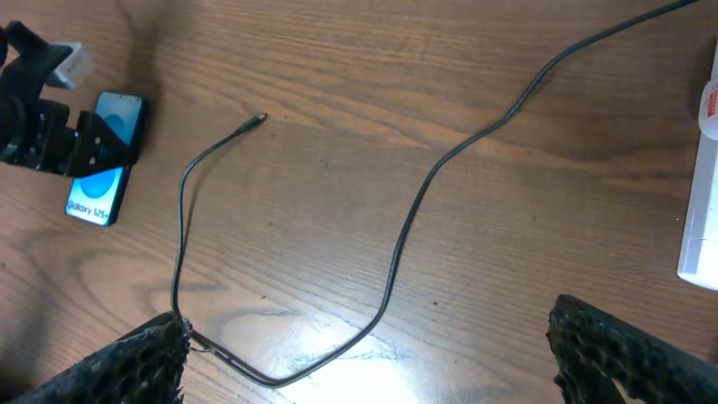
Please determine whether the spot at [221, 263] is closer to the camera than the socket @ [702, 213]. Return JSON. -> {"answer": false}
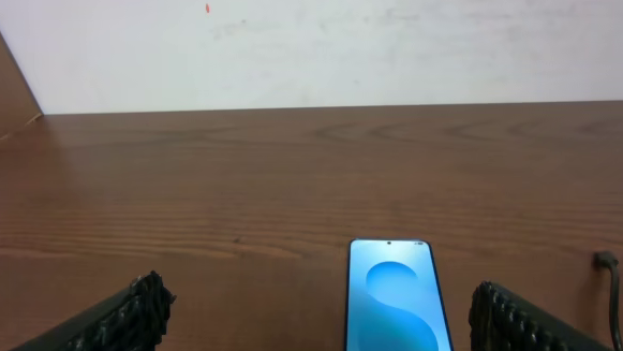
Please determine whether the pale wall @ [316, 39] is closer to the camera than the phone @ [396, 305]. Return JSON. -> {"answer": false}
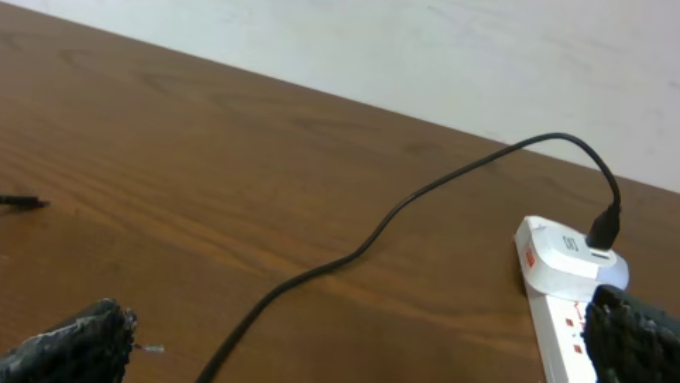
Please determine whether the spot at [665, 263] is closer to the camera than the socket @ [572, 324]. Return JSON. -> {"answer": false}
